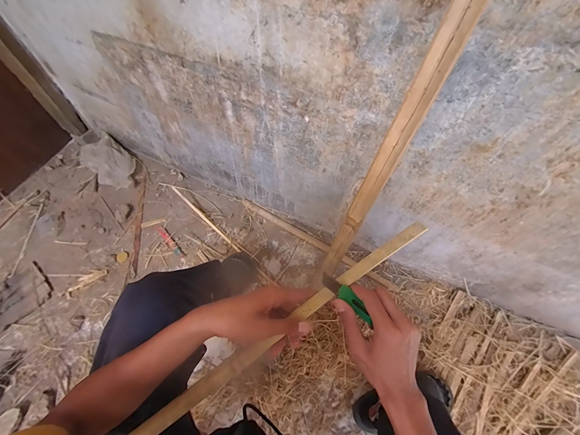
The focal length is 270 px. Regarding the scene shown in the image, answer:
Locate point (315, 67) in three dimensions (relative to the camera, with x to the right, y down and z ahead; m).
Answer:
(0.051, -0.309, 0.555)

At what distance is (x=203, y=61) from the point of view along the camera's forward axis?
0.660 meters

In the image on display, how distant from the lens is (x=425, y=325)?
902 mm

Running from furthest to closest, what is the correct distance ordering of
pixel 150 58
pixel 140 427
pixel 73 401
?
pixel 150 58
pixel 140 427
pixel 73 401

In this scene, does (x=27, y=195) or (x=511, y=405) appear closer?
(x=511, y=405)

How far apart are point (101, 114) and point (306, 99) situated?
92.9cm

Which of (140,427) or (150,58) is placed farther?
(150,58)

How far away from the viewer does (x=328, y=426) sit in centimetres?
78.6

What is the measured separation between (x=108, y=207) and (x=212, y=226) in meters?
0.432

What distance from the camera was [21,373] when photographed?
81.4cm

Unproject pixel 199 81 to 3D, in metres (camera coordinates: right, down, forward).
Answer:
(-0.239, -0.360, 0.716)

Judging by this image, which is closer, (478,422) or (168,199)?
(478,422)

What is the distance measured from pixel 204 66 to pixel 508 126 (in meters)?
0.668

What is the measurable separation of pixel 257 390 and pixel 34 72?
1.346 m

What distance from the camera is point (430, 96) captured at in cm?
31.5

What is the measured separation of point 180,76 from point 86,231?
719 mm

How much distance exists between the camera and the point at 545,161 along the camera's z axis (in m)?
0.504

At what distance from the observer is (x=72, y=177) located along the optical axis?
45.09 inches

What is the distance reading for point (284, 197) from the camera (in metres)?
1.011

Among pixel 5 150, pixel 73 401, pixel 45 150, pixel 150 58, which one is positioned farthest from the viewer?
pixel 45 150

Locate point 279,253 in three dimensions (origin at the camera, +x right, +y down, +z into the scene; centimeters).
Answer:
(-4.1, 13.6, 103.7)

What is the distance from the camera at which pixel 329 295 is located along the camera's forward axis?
1.249 feet

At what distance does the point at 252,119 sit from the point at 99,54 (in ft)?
1.667
